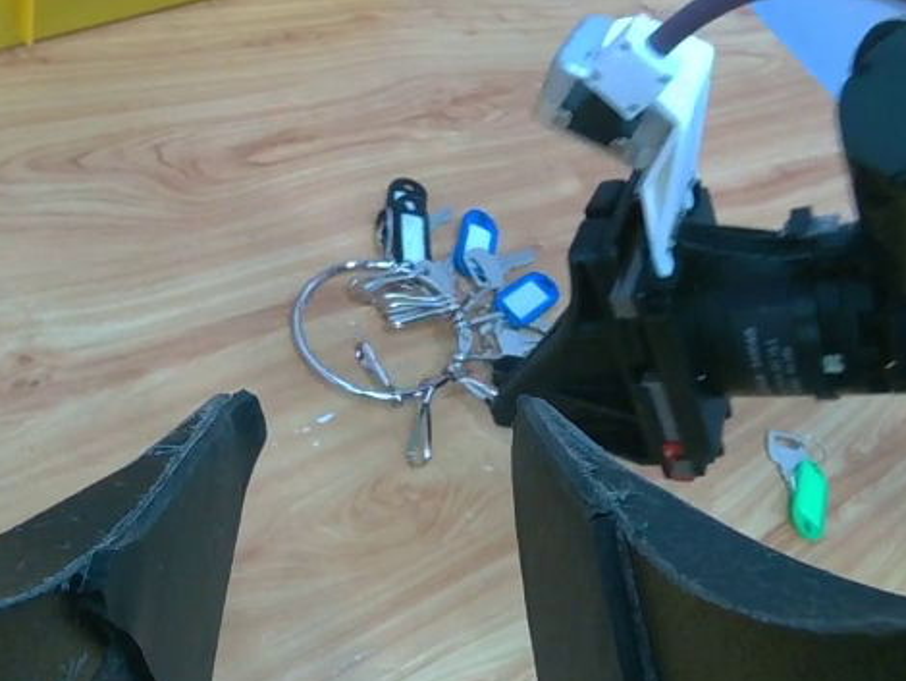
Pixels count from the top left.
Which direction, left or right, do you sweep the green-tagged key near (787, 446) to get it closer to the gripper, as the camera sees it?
left
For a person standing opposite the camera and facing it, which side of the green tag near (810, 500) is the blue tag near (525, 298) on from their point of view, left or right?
right
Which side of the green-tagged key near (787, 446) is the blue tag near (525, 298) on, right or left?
left
